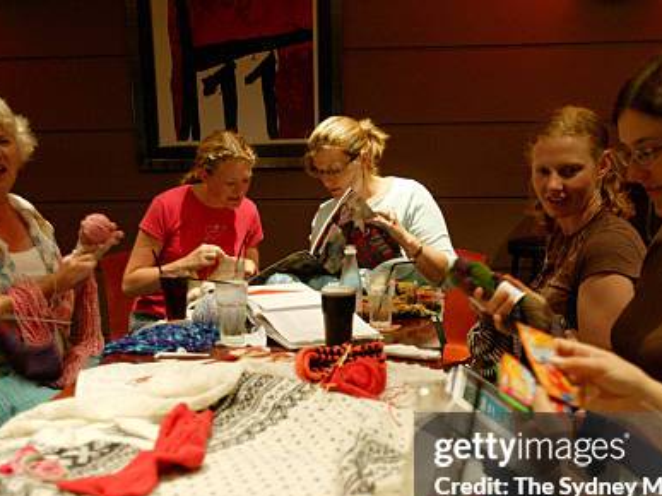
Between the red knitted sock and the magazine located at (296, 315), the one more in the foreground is the red knitted sock.
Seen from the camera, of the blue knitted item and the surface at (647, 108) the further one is the blue knitted item.
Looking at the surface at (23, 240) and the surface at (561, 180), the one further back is the surface at (23, 240).
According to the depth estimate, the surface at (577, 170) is 6.8 ft from the camera.
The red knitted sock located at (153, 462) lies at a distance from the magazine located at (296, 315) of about 2.8 ft.
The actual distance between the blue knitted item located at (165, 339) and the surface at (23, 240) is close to 2.5 ft.
